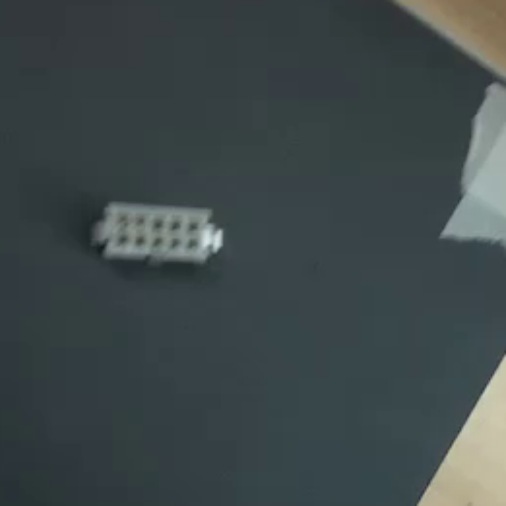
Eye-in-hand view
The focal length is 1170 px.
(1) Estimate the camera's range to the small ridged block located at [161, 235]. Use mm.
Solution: 288 mm
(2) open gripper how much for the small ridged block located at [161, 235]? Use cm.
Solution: 1.4 cm
